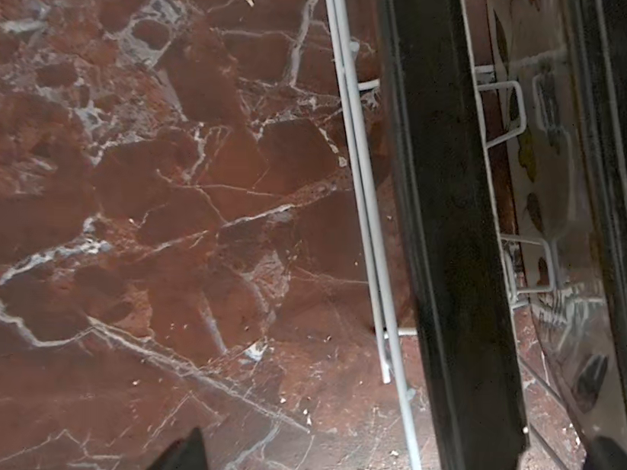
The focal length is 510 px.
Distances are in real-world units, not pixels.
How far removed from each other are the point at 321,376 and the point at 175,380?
0.084 meters

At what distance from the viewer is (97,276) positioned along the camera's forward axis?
1.018 feet

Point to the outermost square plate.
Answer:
(424, 163)

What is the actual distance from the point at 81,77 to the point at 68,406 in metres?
0.168

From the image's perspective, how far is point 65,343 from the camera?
1.017 ft

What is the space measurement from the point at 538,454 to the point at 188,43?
1.134ft

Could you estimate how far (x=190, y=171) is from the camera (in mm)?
315

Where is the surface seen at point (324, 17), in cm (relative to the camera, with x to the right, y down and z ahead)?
(0.9, -13.3, 32.5)

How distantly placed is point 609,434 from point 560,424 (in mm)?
236

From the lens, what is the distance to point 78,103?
0.305m

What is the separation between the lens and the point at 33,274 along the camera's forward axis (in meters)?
0.306

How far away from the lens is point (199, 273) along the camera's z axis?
31.8cm

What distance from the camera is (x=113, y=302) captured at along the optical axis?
0.312 meters

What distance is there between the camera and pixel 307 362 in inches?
13.02

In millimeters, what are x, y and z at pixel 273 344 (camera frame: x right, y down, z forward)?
(-21, 60, 327)
